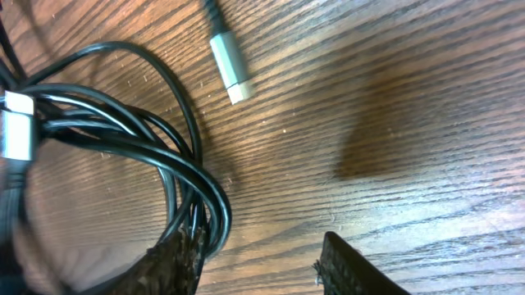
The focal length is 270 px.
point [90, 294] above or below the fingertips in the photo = below
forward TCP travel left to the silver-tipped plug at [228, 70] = 1.9 inches
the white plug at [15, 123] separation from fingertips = 4.4 inches
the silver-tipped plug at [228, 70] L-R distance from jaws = left: 0.6 inches
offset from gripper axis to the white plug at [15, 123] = left: 4.0 inches / up: 1.3 inches
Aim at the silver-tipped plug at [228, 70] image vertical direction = up
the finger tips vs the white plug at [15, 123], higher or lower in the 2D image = lower
